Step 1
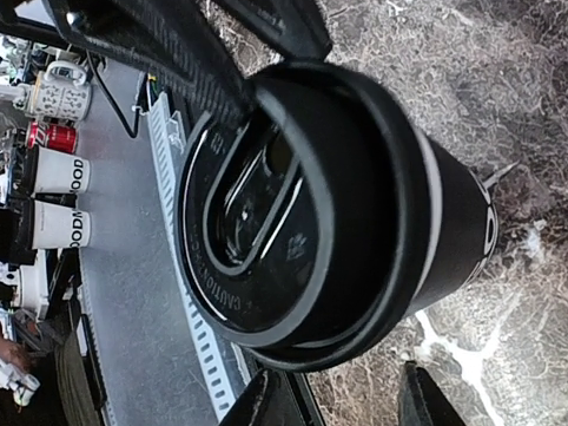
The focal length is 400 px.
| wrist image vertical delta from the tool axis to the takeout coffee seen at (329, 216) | Up 1.9 inches. |
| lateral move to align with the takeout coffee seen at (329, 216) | Left 0.1 inches. |
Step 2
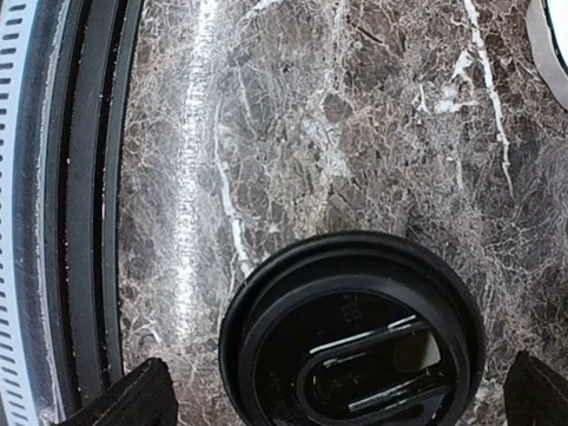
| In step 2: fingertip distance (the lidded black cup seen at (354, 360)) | 0.6 inches. |
